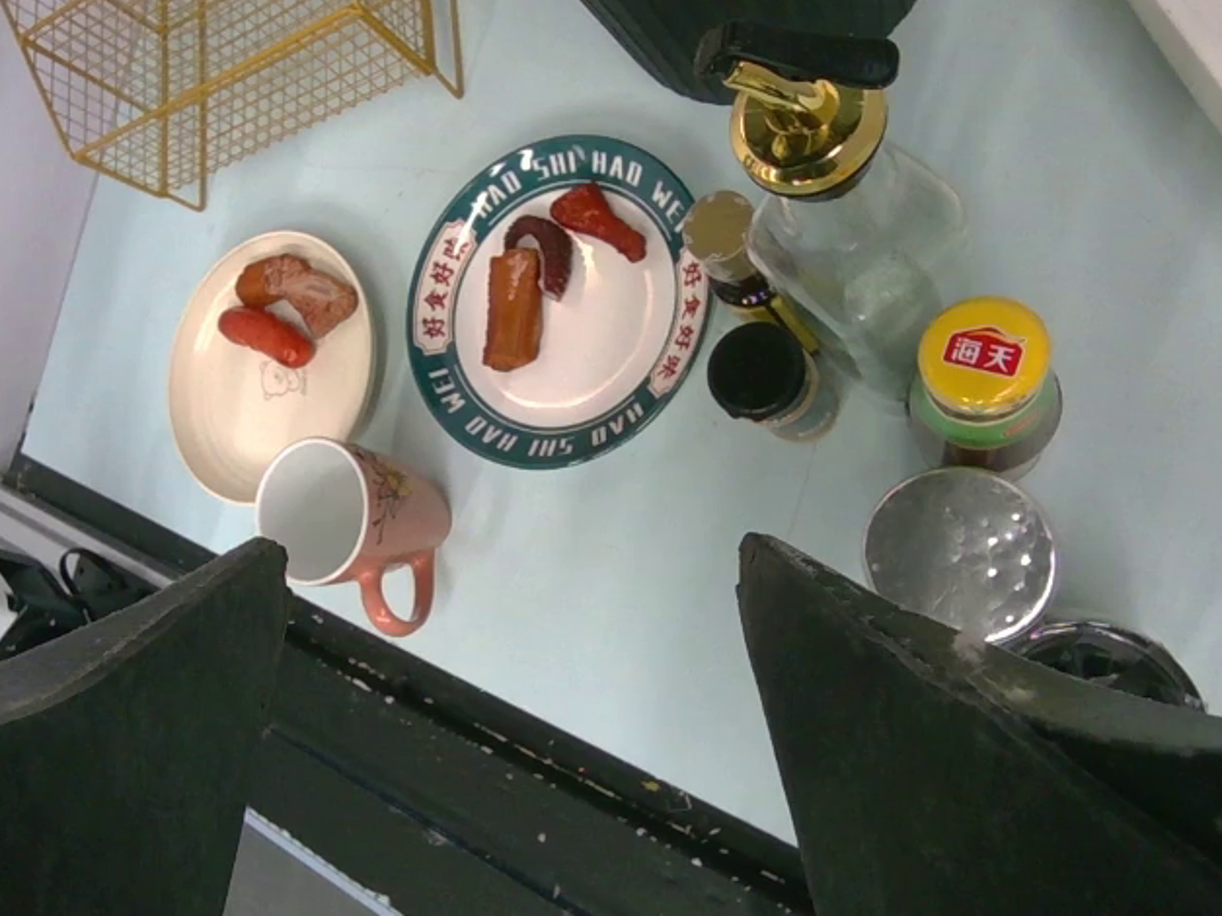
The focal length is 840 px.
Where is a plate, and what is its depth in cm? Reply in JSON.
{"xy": [550, 414], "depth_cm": 50.2}
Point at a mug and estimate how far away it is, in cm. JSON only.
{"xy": [320, 507], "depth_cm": 49.0}
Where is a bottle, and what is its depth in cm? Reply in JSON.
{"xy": [860, 223], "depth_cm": 22.3}
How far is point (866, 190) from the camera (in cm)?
21.2
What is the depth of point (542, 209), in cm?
52.1
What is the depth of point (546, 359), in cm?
50.9
